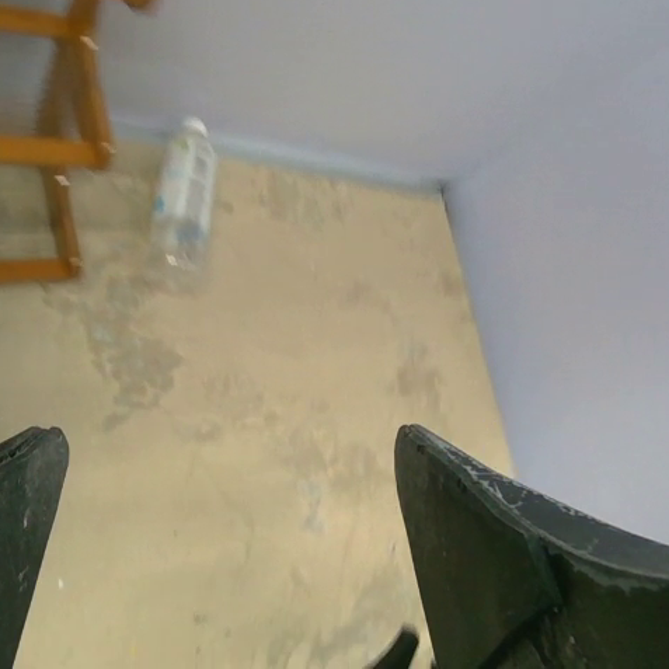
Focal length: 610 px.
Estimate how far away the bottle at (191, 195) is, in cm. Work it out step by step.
Real size ≈ 6.0 cm
Opposite edges: (157, 191), (212, 198)
Apparent size = √((212 - 157)² + (198 - 191)²) = 55 px
Depth = focal length × real size / apparent size = 610 × 6.0 / 55 = 66.5 cm
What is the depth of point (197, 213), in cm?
64.4
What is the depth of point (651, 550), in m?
0.075
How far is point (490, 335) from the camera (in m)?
0.927
